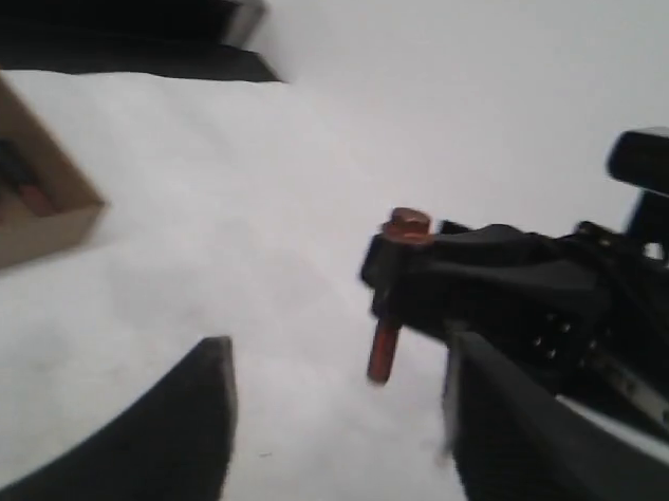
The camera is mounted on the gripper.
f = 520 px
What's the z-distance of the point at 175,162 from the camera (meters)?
0.526 m

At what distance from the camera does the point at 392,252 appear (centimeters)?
21.5 cm

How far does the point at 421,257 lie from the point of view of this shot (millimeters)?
213 mm

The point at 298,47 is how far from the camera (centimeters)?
78.3 cm

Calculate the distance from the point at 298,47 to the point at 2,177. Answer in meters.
0.513 m

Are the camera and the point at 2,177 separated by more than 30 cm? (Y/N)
Y

